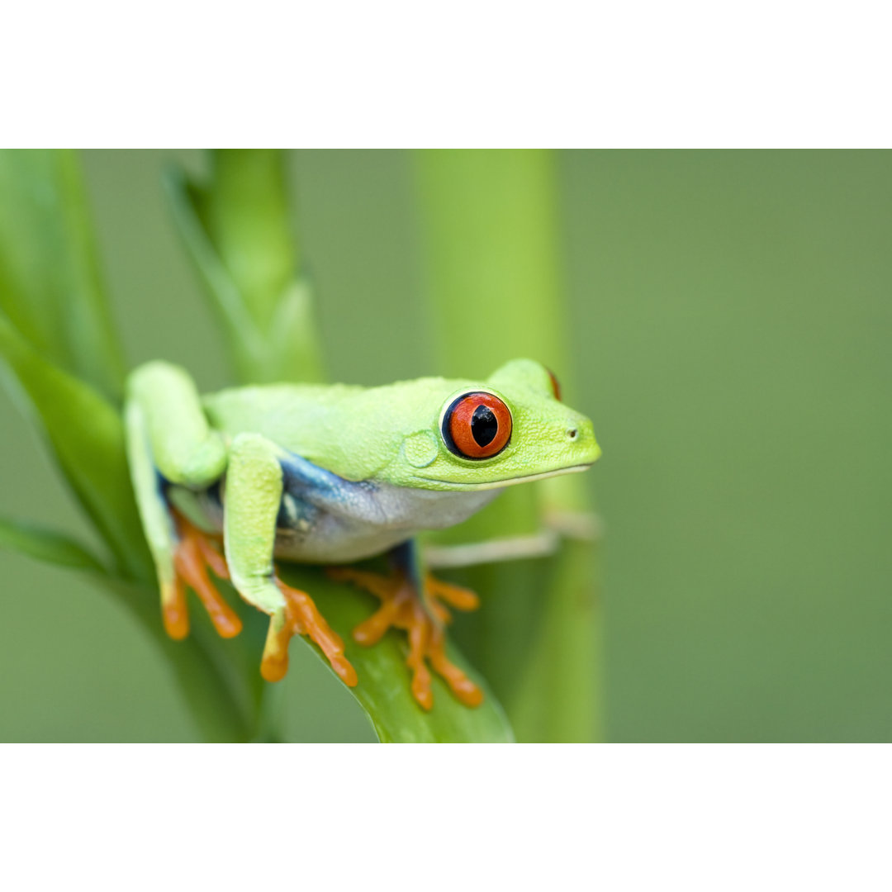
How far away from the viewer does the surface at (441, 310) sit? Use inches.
Depth: 5.8 inches.
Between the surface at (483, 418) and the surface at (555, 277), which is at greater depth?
The farther one is the surface at (555, 277).
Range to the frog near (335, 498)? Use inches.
Approximately 5.5 inches.
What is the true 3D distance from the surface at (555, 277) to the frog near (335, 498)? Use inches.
Around 1.3 inches.
